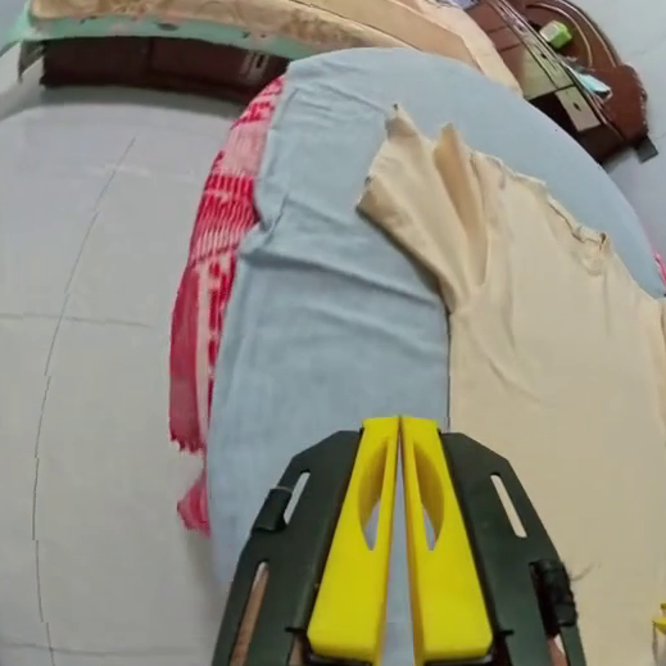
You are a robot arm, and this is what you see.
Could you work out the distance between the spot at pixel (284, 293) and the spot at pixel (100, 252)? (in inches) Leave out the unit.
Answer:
51.6
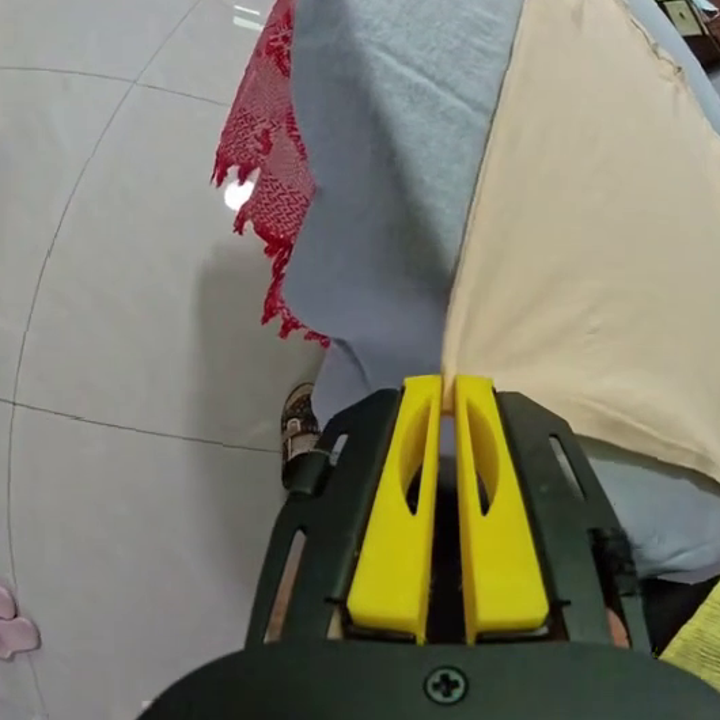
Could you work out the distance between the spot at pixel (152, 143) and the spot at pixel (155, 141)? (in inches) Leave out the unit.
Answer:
0.4
